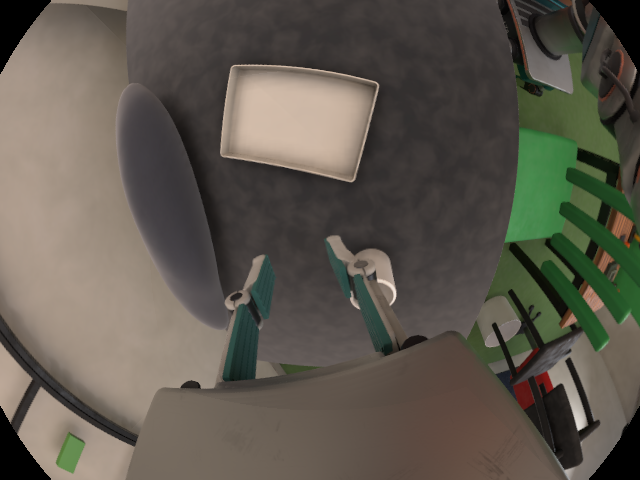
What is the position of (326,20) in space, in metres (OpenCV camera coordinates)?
(0.011, -0.387, 0.242)

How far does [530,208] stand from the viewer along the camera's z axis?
603 millimetres

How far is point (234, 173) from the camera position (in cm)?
41.9

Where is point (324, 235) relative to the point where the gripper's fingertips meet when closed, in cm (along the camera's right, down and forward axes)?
(2.5, -3.2, 29.5)

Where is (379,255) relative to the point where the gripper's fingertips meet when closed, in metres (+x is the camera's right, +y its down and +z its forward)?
(0.140, 0.010, 0.270)

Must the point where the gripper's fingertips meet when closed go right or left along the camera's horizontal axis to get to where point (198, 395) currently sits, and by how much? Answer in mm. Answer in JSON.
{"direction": "left", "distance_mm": 18}

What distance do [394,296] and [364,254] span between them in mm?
110

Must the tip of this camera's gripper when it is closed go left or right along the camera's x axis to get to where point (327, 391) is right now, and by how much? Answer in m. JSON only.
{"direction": "right", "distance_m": 0.018}

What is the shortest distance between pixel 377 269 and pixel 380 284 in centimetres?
9.5

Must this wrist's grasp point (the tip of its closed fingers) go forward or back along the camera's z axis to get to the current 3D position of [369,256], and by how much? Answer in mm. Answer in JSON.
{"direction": "forward", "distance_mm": 267}

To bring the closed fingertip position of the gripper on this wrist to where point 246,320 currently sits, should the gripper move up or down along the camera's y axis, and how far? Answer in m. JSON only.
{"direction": "down", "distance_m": 0.023}

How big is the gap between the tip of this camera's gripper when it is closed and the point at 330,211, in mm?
279

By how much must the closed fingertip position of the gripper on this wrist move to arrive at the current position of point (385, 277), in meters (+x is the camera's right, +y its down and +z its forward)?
(0.136, 0.047, 0.212)

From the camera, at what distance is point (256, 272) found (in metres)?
0.151

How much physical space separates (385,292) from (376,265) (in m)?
0.079

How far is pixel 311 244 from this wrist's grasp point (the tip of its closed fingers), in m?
0.312

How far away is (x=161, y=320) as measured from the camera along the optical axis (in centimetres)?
96.8

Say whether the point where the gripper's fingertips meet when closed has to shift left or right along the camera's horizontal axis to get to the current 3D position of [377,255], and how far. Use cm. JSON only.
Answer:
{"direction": "right", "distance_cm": 13.5}

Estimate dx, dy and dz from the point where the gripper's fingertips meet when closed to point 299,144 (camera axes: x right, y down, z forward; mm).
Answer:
(-22, -197, 200)

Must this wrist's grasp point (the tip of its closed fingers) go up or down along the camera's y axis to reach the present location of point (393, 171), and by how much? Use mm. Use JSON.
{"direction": "up", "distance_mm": 150}
